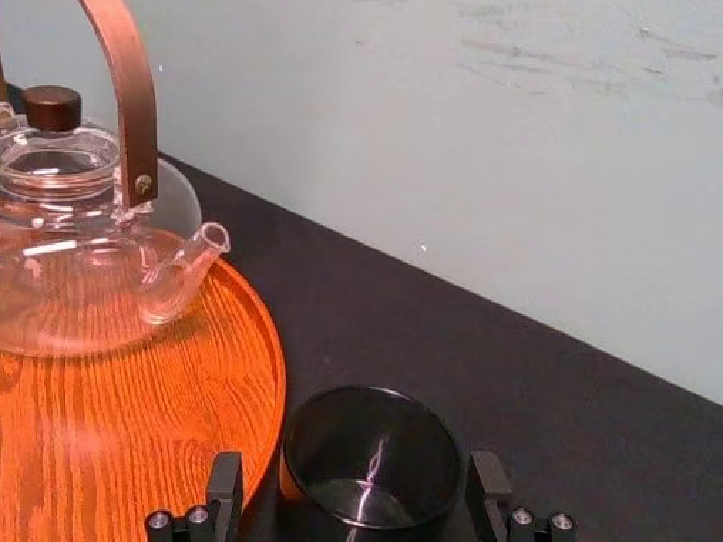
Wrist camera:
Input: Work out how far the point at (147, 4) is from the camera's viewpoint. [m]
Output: ~0.496 meters.
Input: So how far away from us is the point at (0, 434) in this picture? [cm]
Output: ~23.6 centimeters.
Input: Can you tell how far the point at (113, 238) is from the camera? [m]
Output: ~0.262 meters.
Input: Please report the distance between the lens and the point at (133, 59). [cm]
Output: ~23.1 centimeters.
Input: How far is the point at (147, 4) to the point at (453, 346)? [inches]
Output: ~15.8 inches.
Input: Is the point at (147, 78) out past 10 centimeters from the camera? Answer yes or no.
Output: Yes.
